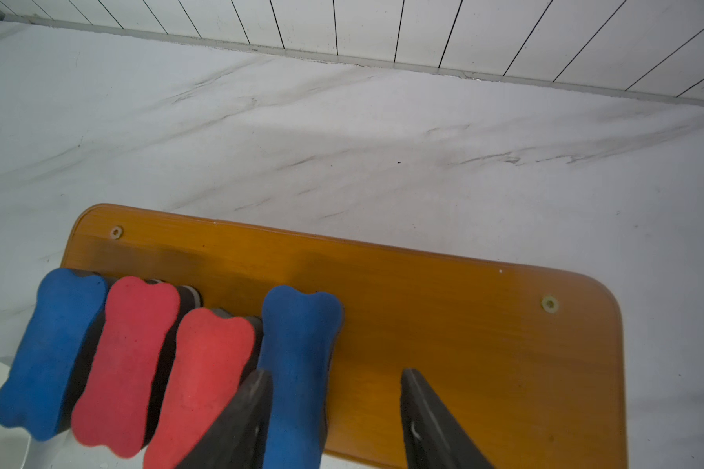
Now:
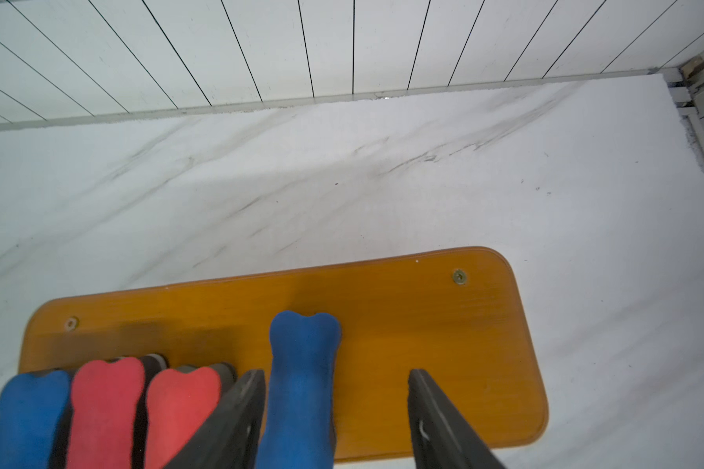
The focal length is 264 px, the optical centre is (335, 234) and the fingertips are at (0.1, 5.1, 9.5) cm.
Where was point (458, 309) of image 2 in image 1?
[540, 340]
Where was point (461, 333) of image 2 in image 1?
[536, 369]
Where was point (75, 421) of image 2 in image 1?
[105, 332]
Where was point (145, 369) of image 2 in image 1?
[181, 301]
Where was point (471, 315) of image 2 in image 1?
[554, 352]
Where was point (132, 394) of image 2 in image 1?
[163, 322]
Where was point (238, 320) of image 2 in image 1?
[280, 277]
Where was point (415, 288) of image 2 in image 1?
[490, 301]
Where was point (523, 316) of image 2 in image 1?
[621, 373]
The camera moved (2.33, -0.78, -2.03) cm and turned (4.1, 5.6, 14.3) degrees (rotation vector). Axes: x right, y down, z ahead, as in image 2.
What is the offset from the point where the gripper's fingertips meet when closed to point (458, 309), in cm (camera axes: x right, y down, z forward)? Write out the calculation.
Same point in image 1: (540, 340)
Lens distortion: small
Without the rotation = (540, 340) rotated by (-4.1, -5.6, -14.3) degrees = (526, 305)
Parallax in x = 526 − 458 = 68 px
Pixels from centre = 526 − 335 = 191 px
Depth = (focal length × move right − pixels from centre × move ahead) / parallax = (264 × 2.33 − 191 × (-2.03)) / 68 = (615.12 − (-387.73)) / 68 = 1002.85 / 68 = 14.7 cm
Right of the camera ≈ 6.9 cm
Down from the camera ≈ 3.9 cm
From the fingertips = (right, down, depth) − fingertips = (6.9, 3.9, 14.7) − (0.1, 5.1, 9.5) = (6.8, -1.2, 5.2) cm
Between the fingers? no
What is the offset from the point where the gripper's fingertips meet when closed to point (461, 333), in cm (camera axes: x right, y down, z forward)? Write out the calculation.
Same point in image 1: (536, 369)
Lens distortion: small
Without the rotation = (536, 369) rotated by (-4.1, -5.6, -14.3) degrees = (531, 333)
Parallax in x = 531 − 461 = 70 px
Pixels from centre = 531 − 335 = 196 px
Depth = (focal length × move right − pixels from centre × move ahead) / parallax = (264 × 2.33 − 196 × (-2.03)) / 70 = (615.12 − (-397.88)) / 70 = 1013 / 70 = 14.5 cm
Right of the camera ≈ 6.9 cm
Down from the camera ≈ 5.1 cm
From the fingertips = (right, down, depth) − fingertips = (6.9, 5.1, 14.5) − (0.1, 5.1, 9.5) = (6.8, 0.0, 5.0) cm
Between the fingers? no
